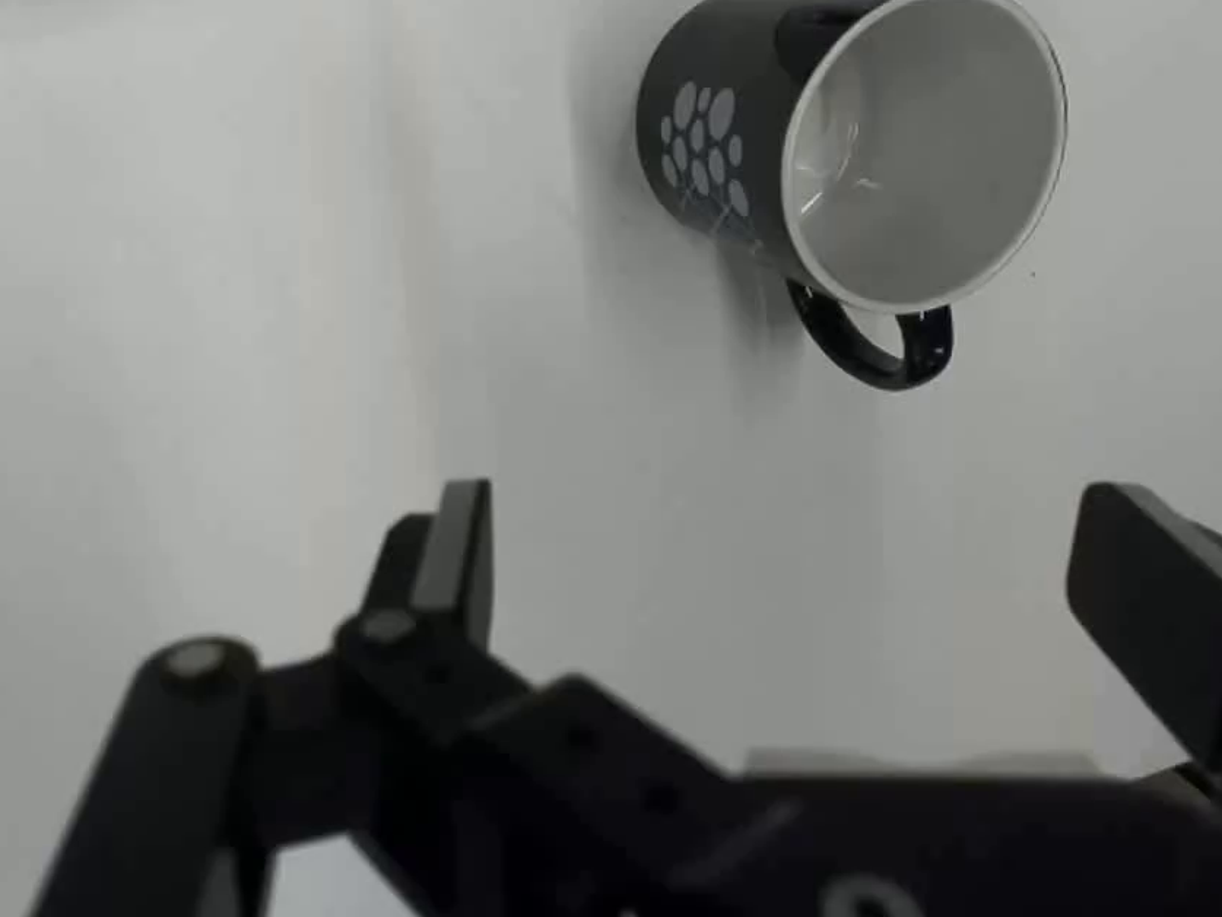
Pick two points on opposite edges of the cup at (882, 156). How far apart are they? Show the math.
Real size ≈ 12.4 cm
Endpoints: (676, 24), (1021, 245)
Size in pixels = √((1021 - 676)² + (245 - 24)²) = 410 px
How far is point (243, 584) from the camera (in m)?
0.358
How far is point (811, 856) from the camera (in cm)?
7.7
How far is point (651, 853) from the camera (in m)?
0.080
